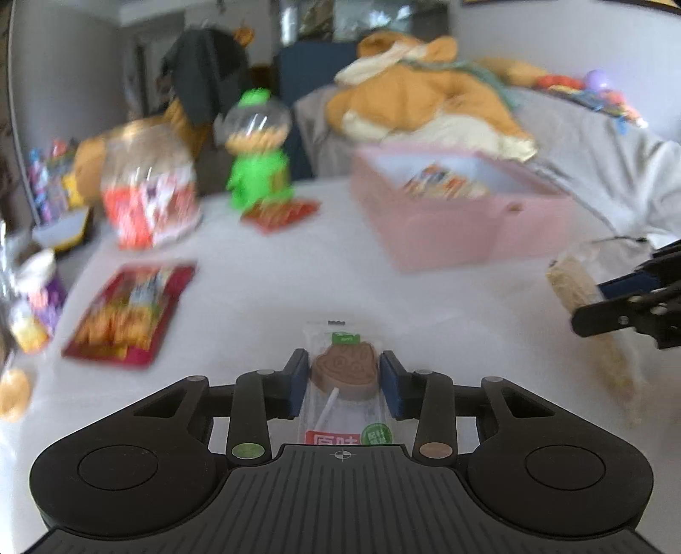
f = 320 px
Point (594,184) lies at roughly 720mm from the camera.
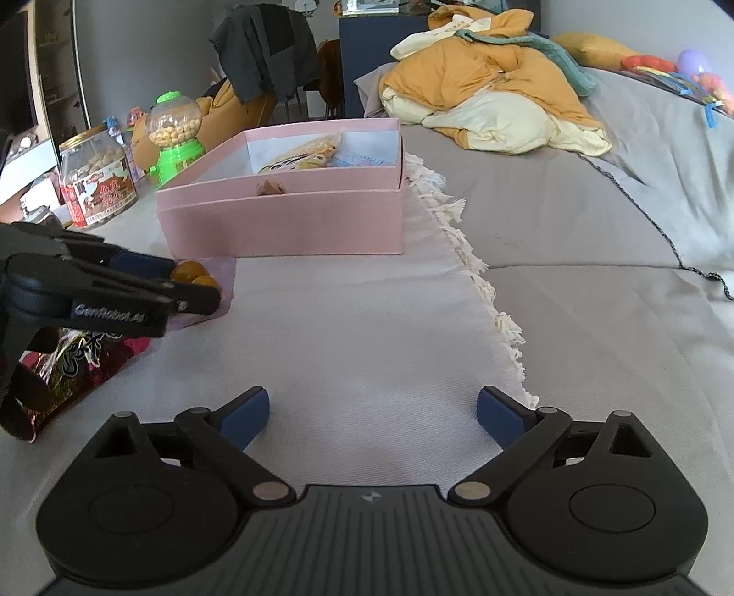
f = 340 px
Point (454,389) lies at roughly 160mm from the camera.
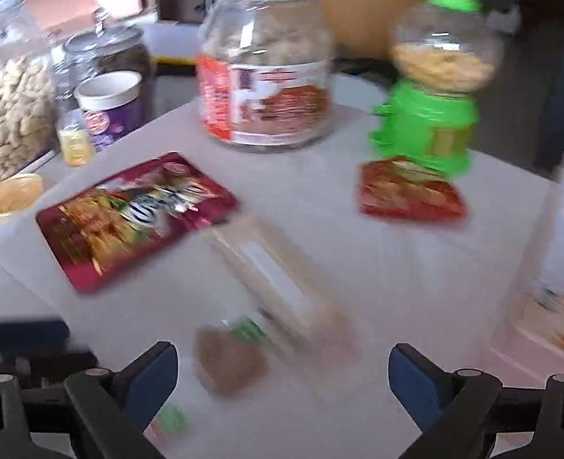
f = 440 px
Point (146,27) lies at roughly 953mm from the camera.
